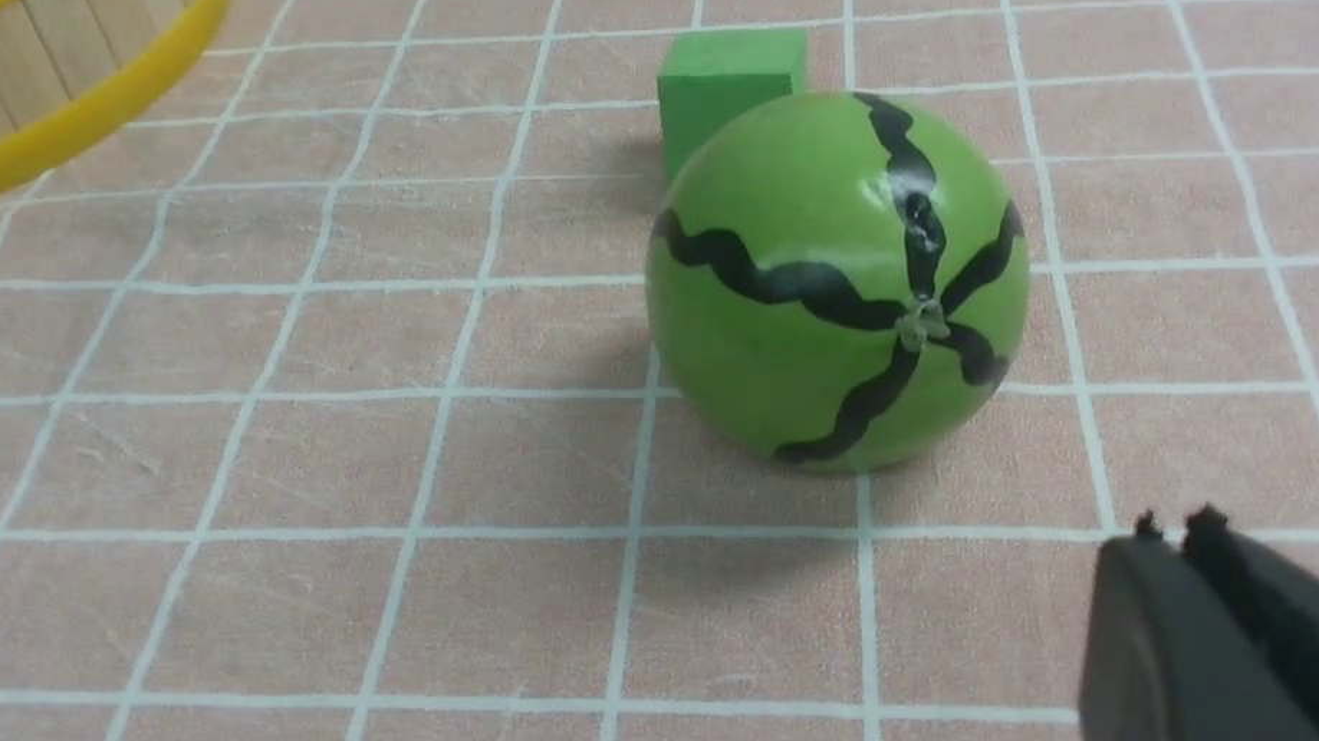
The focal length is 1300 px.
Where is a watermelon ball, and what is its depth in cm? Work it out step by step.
Position in the image: (839, 246)
Edges: (647, 282), (1028, 282)
Size in pixels = 1028 - 647 = 381 px
True size: about 7.3 cm
Distance = focal length * true size / size in pixels = 1300 * 7.3 / 381 = 24.9 cm
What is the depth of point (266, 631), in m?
0.272
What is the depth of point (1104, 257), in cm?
32.4
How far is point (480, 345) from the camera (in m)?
0.326
